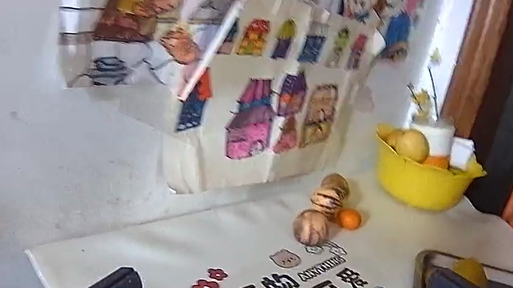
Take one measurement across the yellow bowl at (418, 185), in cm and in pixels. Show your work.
Physical size ≈ 16.7 cm
Edges: (377, 167), (467, 188)
Size in the image = √((467 − 377)² + (188 − 167)²) = 92 px
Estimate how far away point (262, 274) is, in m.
0.504
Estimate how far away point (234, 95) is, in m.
0.547
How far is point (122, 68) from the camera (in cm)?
42.5
